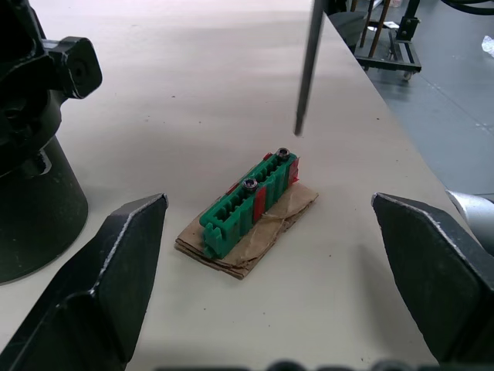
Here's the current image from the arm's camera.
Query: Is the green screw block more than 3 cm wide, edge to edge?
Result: No
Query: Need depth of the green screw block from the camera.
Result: Around 9.9 cm
